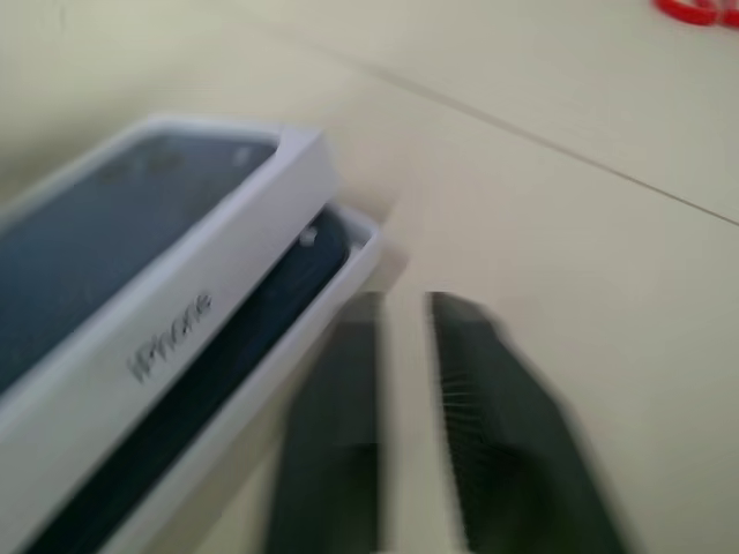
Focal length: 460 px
how far away is the spot at (151, 248) from the white box at (336, 283)
Tell me briefly. -> Roughly 63 millimeters.
For this photo, is the white box at (336, 283) or the spot at (151, 248) closer to the camera? Tell me briefly. -> The spot at (151, 248) is closer to the camera.
Distance of the spot at (454, 304) from camera < 54 millimeters? Reply YES or NO. -> NO
Seen from the camera, which is farther off, the spot at (246, 215) or the spot at (121, 144)? Tell me briefly. -> The spot at (121, 144).
Is the spot at (231, 386) nearer than 100 millimeters to the camera or not? Reply YES or NO. -> NO
